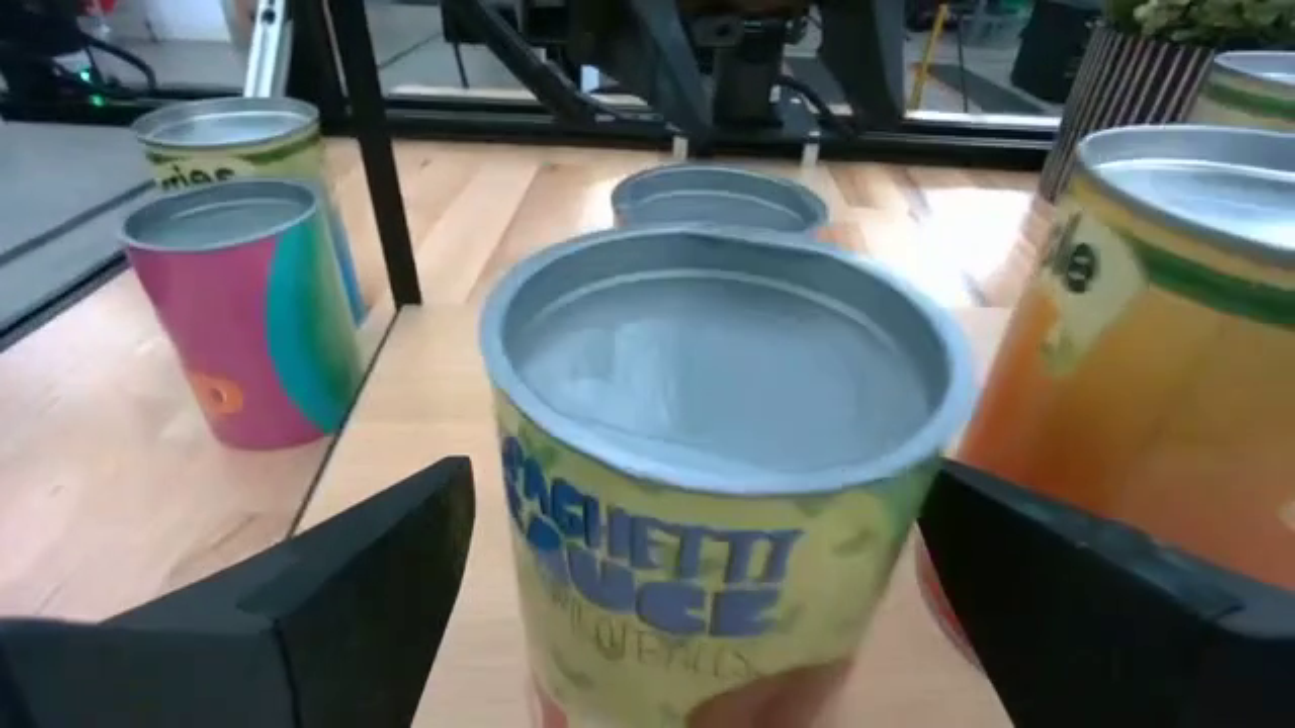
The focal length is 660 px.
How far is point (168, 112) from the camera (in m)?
0.266
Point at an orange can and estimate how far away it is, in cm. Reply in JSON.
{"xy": [1136, 421], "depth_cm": 9.6}
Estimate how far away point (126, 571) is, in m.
0.202
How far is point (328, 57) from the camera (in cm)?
53.1
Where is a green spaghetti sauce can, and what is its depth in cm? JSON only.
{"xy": [731, 373], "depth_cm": 10.1}
